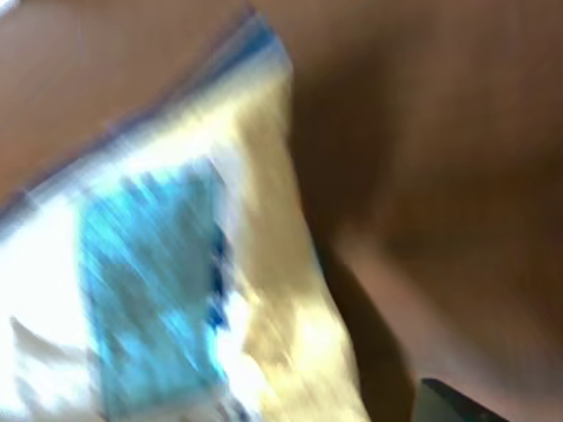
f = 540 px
The spot at (530,274) lies at roughly 13.6 cm from the camera.
The spot at (475,193) lies at roughly 14.6 cm from the camera.
In camera coordinates, the spot at (150,78) has a depth of 22.1 cm.
When the spot at (188,299) and the spot at (369,132) are compared by distance to the camera, the closer is the spot at (188,299).
Measured point to point, the spot at (304,331) and the spot at (369,132) are 6.2 cm apart.
